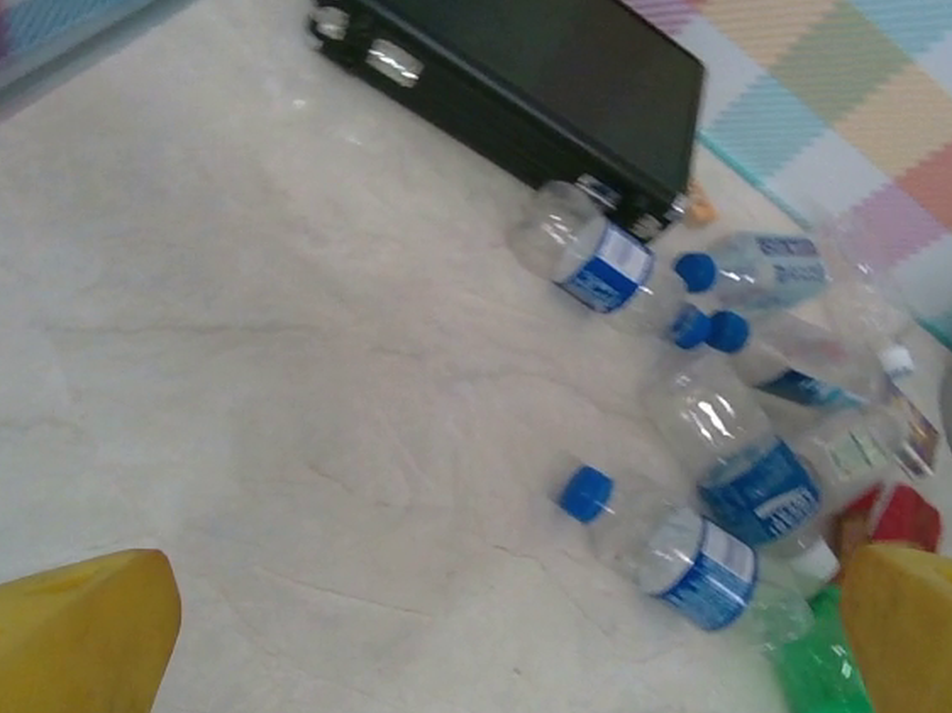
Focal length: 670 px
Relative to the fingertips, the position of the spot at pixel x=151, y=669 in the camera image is lower.
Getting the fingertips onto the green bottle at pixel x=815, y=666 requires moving 18 centimeters right, 28 centimeters down and 20 centimeters forward.
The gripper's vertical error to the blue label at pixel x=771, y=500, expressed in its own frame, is 20 centimeters down.
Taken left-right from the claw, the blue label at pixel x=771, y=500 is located 17 centimeters right.
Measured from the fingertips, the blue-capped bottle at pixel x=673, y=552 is 30 centimeters away.
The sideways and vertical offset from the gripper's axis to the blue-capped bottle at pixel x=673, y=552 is 9 centimeters right and 20 centimeters down.
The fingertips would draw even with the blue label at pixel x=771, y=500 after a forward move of 25 centimeters.
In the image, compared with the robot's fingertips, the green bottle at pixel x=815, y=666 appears lower.
